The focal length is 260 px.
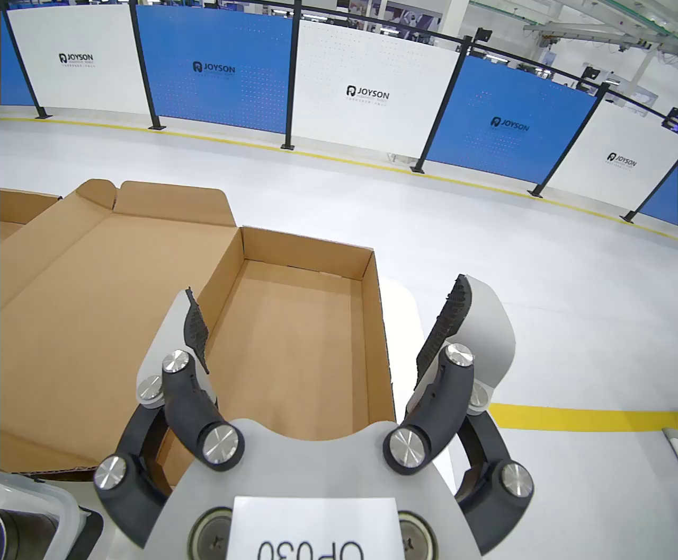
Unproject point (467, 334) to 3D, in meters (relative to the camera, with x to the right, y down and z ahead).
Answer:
(0.048, 0.023, 0.084)

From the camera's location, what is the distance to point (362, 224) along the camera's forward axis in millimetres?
1776

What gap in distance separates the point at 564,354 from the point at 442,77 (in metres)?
2.261

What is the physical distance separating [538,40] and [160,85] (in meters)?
5.669

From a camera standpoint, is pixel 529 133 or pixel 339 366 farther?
pixel 529 133

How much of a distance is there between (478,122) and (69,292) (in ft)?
9.915

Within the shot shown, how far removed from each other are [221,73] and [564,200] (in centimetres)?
388.3

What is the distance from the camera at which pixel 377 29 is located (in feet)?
6.315

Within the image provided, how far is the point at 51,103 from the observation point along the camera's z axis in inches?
93.52

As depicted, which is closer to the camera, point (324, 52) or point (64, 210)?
point (64, 210)

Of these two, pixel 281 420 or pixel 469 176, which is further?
pixel 469 176

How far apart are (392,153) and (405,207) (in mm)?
903

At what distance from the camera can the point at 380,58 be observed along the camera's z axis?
2014 mm

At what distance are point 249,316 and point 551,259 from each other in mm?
2377

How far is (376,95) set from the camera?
7.298 feet

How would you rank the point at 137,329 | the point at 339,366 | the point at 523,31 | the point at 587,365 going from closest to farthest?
the point at 137,329
the point at 339,366
the point at 587,365
the point at 523,31

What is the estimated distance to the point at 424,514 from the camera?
48 millimetres

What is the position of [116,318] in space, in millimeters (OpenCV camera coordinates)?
(-210, 51, 249)

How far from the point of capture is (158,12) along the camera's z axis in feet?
6.227

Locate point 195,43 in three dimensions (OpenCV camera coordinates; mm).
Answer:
(-1101, -1913, 2052)

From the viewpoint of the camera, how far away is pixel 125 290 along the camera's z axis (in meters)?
0.276

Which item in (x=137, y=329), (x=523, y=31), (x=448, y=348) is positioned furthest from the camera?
(x=523, y=31)

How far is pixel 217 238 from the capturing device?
0.355m
